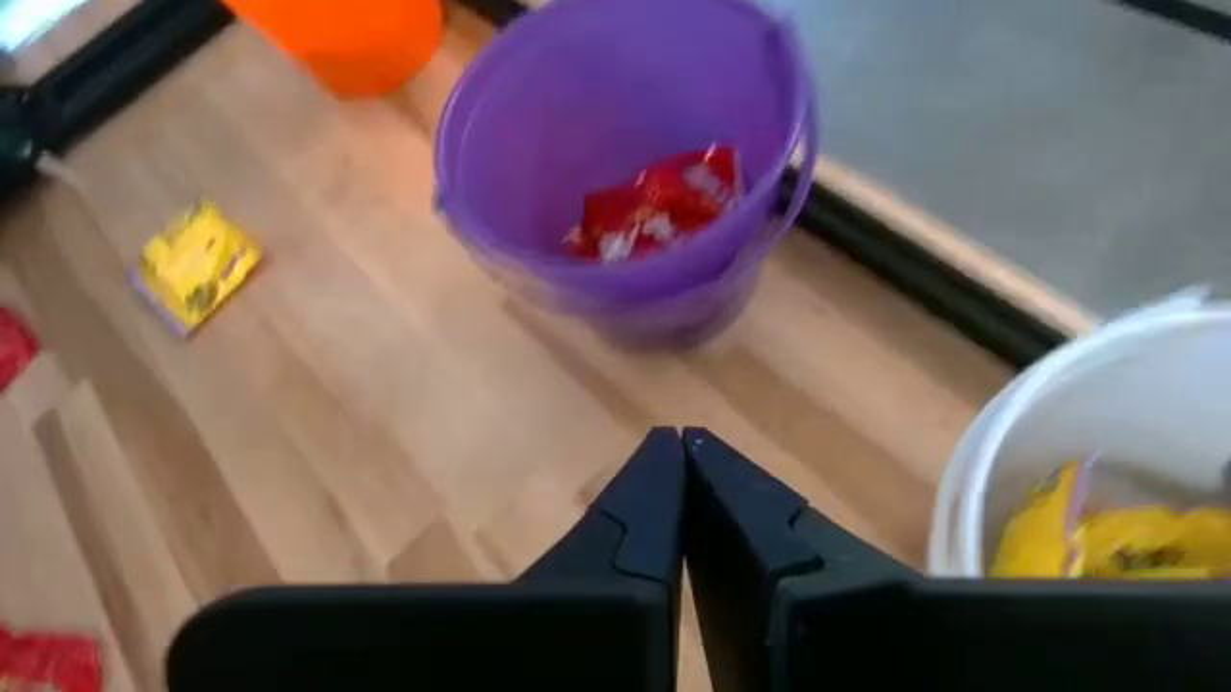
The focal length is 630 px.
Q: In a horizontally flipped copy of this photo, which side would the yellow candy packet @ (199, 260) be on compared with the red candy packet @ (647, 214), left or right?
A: right
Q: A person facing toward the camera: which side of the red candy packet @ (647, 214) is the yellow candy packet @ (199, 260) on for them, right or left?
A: right
